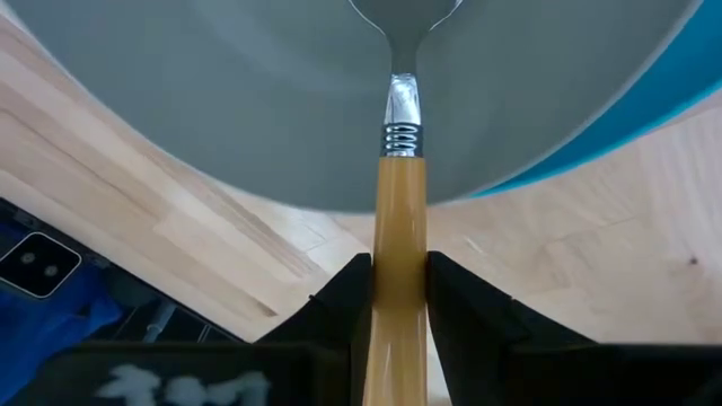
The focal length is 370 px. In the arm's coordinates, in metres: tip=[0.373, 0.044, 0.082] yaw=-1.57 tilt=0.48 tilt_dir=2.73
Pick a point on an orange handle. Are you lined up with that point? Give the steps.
Orange handle: pixel (395, 388)
Where the gripper would land: (398, 267)
Error right in the image ≈ 0.004 m
Error up in the image ≈ -0.007 m
Image right, in the arm's axes = (cos(yaw), sin(yaw)) = (cos(-1.57), sin(-1.57)) = (0.001, -1.000)
Image up, in the arm's axes = (-sin(yaw), cos(yaw)) = (1.000, 0.001)
Move = error right · image right + error up · image up = 0.004 · (0.001, -1.000) + (-0.007) · (1.000, 0.001) = (-0.007, -0.004) m
New position = tip + move = (0.373, 0.044) + (-0.007, -0.004) = (0.366, 0.040) m
Distance to move = √((-0.007)² + (-0.004)²) = 0.008 m
Lined up (within 0.02 m)? 0.008 < 0.02, so yes
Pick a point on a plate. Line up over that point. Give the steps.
Plate: pixel (244, 79)
Where the gripper would land: (398, 267)
Error right in the image ≈ -0.068 m
Error up in the image ≈ 0.026 m
Image right, in the arm's axes = (cos(yaw), sin(yaw)) = (cos(-1.57), sin(-1.57)) = (0.001, -1.000)
Image up, in the arm's axes = (-sin(yaw), cos(yaw)) = (1.000, 0.001)
Move = error right · image right + error up · image up = -0.068 · (0.001, -1.000) + 0.026 · (1.000, 0.001) = (0.026, 0.068) m
New position = tip + move = (0.373, 0.044) + (0.026, 0.068) = (0.399, 0.112) m
Distance to move = √(0.026² + 0.068²) = 0.073 m
Lined up already (within 0.02 m)? 0.073 ≥ 0.02, so no
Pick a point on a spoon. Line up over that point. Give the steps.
Spoon: pixel (404, 18)
Where the gripper would land: (398, 267)
Error right in the image ≈ -0.011 m
Error up in the image ≈ 0.047 m
Image right, in the arm's axes = (cos(yaw), sin(yaw)) = (cos(-1.57), sin(-1.57)) = (0.001, -1.000)
Image up, in the arm's axes = (-sin(yaw), cos(yaw)) = (1.000, 0.001)
Move = error right · image right + error up · image up = -0.011 · (0.001, -1.000) + 0.047 · (1.000, 0.001) = (0.047, 0.011) m
New position = tip + move = (0.373, 0.044) + (0.047, 0.011) = (0.420, 0.055) m
Distance to move = √(0.047² + 0.011²) = 0.048 m
Lined up already (within 0.02 m)? 0.048 ≥ 0.02, so no
